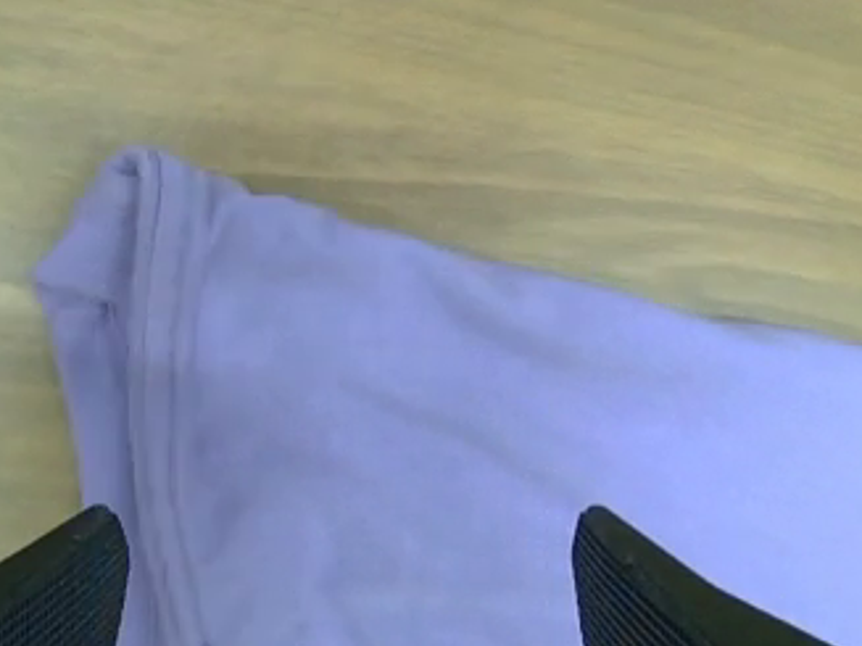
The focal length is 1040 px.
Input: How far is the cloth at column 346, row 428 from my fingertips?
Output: I'd put it at 76 mm.
